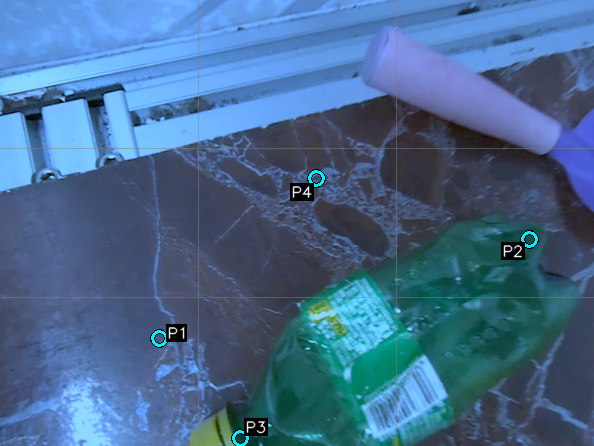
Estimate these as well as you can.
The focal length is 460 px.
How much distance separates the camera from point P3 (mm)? 170 millimetres
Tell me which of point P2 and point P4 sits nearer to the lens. point P2
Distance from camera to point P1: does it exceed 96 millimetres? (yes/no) yes
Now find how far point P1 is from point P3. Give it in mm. 59 millimetres
